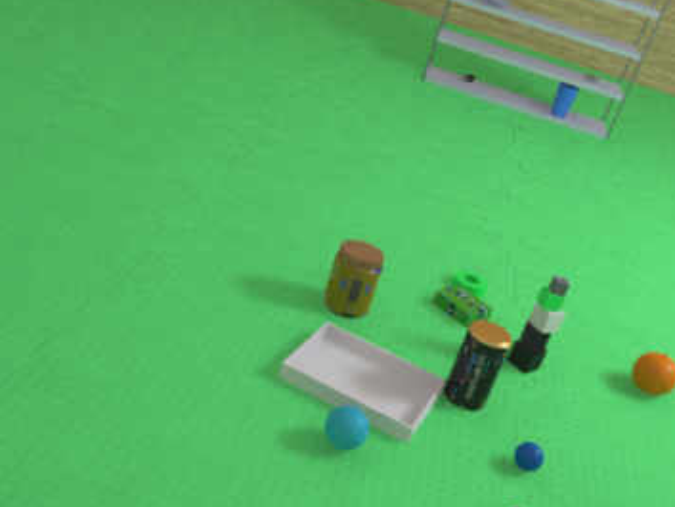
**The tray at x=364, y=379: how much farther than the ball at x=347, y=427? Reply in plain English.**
Roughly 0.18 meters farther from the camera.

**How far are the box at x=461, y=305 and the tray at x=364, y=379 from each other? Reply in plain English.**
Close to 0.31 meters.

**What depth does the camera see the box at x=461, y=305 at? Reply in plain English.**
About 1.43 meters.

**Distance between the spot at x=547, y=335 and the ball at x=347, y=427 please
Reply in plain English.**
I get 0.44 meters.

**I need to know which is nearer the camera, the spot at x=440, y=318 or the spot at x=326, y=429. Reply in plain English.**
The spot at x=326, y=429 is in front.

